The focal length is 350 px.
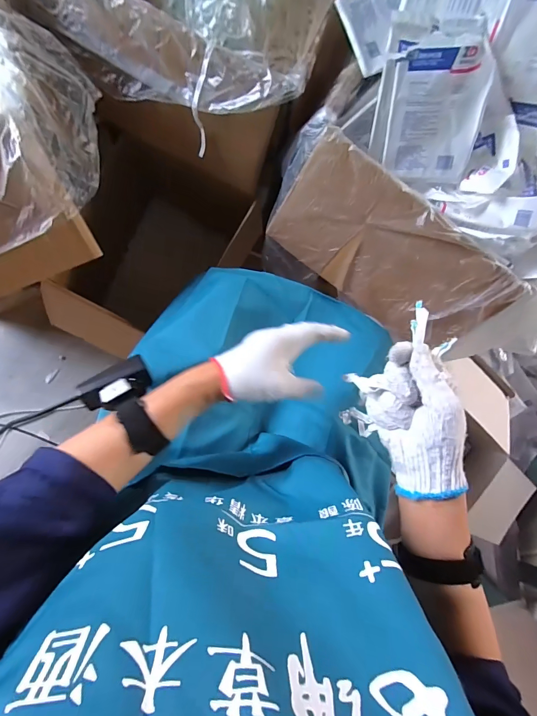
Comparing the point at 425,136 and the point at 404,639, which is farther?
the point at 425,136

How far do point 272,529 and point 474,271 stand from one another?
0.490 m

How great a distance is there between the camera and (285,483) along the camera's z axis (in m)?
0.369

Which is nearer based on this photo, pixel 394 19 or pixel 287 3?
pixel 394 19

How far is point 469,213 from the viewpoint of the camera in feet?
1.755

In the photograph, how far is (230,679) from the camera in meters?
0.161

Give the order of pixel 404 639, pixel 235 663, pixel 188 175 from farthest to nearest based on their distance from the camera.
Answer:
pixel 188 175 > pixel 404 639 > pixel 235 663

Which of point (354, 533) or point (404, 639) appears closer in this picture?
point (404, 639)

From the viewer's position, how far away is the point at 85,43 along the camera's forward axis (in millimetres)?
537

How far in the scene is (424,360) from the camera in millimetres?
341

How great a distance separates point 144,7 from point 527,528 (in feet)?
5.770

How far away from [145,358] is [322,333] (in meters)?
0.259

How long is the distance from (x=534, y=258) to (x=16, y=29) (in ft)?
2.696

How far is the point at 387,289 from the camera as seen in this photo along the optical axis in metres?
0.611

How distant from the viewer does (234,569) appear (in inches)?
9.36

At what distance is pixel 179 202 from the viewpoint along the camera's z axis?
897 mm

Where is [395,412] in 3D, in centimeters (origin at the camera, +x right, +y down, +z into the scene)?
(12.6, 5.4, 34.5)

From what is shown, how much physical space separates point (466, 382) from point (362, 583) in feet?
2.478

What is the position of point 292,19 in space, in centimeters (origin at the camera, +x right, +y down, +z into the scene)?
(4.3, -59.5, 61.2)

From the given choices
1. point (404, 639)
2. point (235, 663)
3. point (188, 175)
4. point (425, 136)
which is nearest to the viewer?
point (235, 663)

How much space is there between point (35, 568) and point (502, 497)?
86.0cm

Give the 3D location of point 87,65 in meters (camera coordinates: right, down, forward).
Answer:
(-0.288, -0.465, 0.555)

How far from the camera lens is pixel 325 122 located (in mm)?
510
